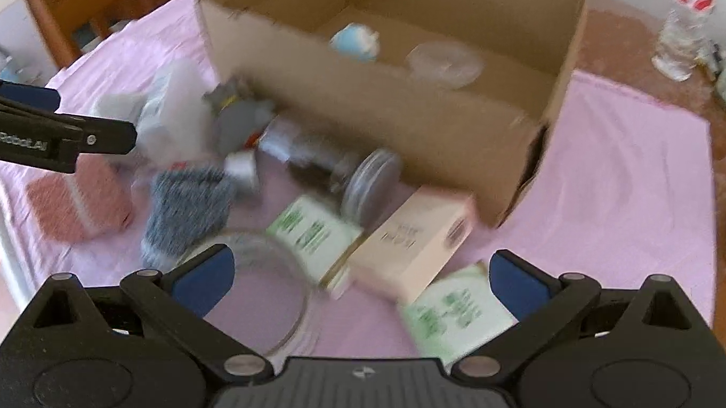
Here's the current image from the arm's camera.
<question>will need to grip the beige KASI nail glue box located at (410, 249), how wide is it
Roughly is fine.</question>
<answer>5 centimetres</answer>
<question>Distance from the cardboard box located at (460, 150) to the beige KASI nail glue box located at (410, 249)? Roughly is fine.</question>
<answer>6 centimetres</answer>
